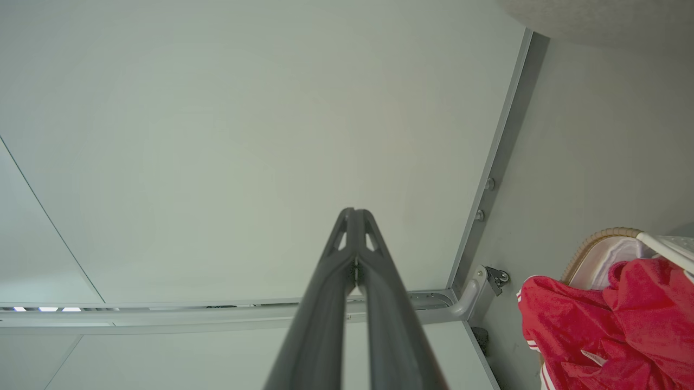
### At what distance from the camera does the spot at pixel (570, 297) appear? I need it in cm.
36.7 cm

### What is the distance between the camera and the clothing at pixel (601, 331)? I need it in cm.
34.4 cm

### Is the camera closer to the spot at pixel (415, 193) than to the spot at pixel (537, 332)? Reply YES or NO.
NO

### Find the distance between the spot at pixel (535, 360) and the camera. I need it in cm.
62.1 cm

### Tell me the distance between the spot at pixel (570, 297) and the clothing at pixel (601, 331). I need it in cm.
5.4 cm

